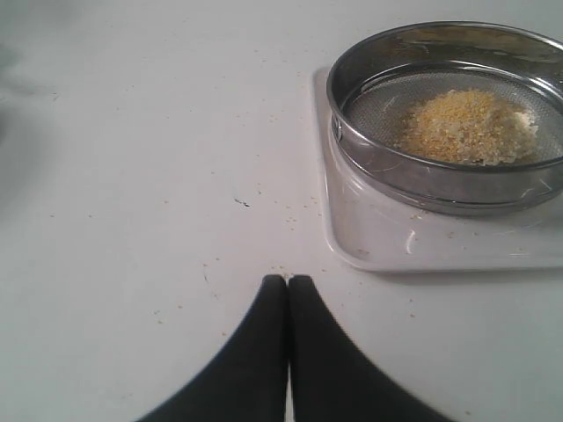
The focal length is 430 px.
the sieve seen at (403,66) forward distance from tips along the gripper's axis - 341 mm
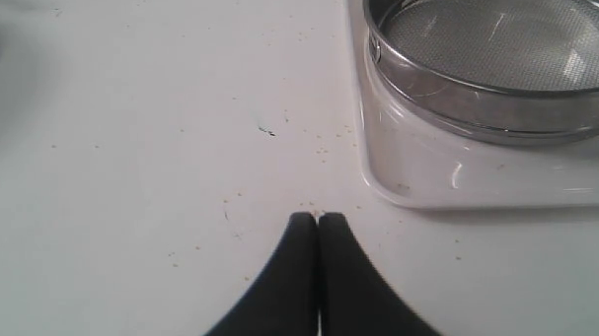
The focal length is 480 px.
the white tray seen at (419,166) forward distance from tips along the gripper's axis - 169 mm
